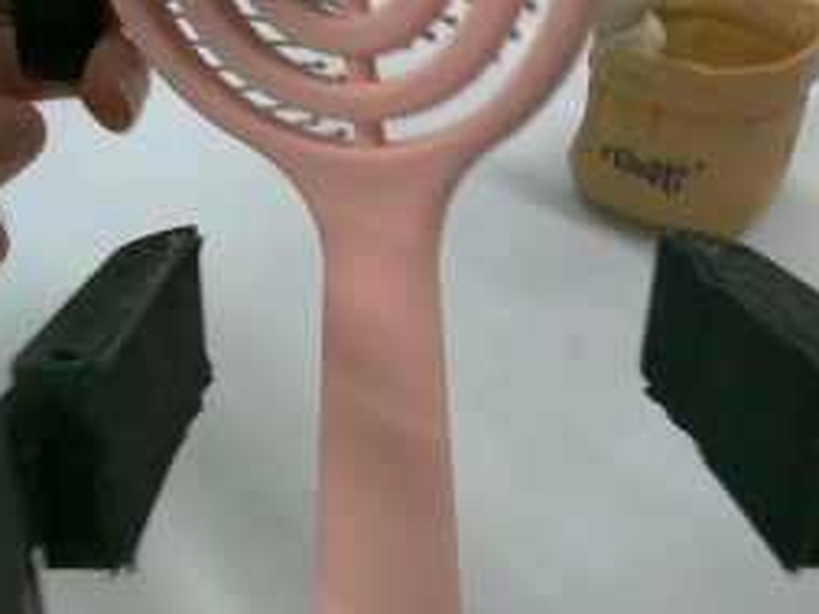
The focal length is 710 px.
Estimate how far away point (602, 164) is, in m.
0.277
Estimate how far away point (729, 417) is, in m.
0.084
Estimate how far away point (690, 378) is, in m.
0.090
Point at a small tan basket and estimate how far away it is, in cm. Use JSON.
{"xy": [680, 157], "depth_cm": 25.0}
